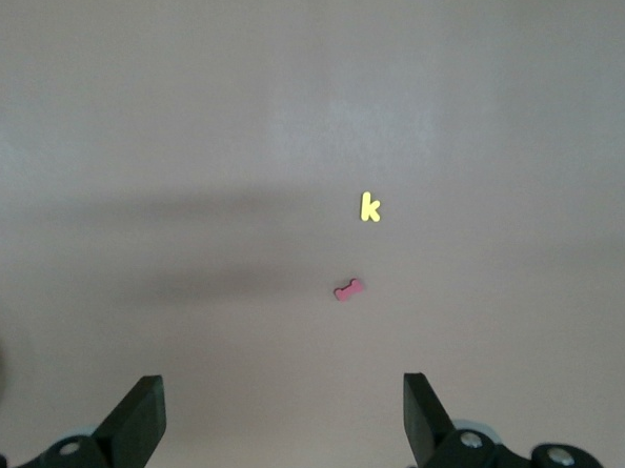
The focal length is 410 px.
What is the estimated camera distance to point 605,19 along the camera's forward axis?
454 millimetres

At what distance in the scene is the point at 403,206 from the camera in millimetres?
484

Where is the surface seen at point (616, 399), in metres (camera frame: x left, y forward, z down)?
(-0.404, 0.539, 0.220)

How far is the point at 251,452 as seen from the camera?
0.533 meters

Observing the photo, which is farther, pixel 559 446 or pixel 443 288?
pixel 443 288

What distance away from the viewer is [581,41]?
0.458 m

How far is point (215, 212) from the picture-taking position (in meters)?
0.477

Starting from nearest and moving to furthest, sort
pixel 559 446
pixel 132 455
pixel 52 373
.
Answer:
1. pixel 559 446
2. pixel 132 455
3. pixel 52 373

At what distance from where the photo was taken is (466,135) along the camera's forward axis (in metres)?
0.472

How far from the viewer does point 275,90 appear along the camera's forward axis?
1.493 feet

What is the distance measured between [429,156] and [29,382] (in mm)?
563

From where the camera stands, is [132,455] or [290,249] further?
[290,249]

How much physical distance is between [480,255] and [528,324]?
0.115 metres

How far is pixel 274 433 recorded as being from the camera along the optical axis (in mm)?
529

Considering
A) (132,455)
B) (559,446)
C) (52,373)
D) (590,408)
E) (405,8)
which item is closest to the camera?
(559,446)

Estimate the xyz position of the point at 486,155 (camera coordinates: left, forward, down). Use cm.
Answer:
(-20.5, 47.7, -9.3)

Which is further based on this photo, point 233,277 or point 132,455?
point 233,277

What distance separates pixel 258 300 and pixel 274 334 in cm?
4.9

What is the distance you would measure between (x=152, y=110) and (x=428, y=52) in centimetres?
31.7

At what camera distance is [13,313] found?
488 mm

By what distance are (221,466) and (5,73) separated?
1.764 feet

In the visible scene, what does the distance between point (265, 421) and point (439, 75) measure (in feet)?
1.555

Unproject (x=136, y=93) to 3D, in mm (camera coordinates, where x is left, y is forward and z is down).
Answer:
(196, 449, -157)
